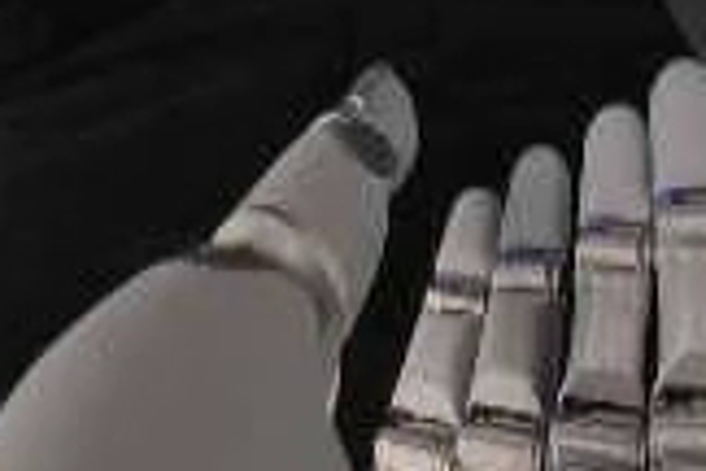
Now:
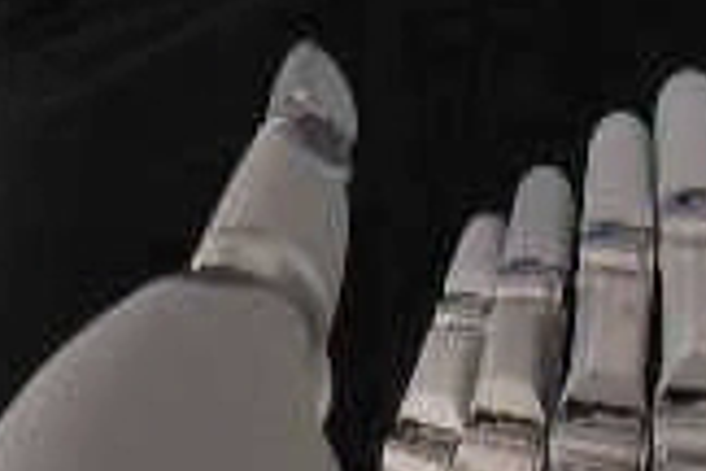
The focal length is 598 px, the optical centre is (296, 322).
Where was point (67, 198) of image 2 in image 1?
[32, 274]
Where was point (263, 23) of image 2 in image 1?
[248, 102]
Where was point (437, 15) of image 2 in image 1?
[434, 115]
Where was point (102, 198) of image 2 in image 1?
[67, 280]
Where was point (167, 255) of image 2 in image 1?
hidden
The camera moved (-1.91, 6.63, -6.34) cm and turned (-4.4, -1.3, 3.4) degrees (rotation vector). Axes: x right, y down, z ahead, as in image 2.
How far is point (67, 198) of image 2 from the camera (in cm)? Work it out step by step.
In image 1: (32, 274)
Lens distortion: too large to triangulate
Depth by eye ~ 101.0 cm
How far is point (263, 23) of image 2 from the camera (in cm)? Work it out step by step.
In image 1: (248, 102)
Lens distortion: too large to triangulate
Depth by eye ~ 96.5 cm
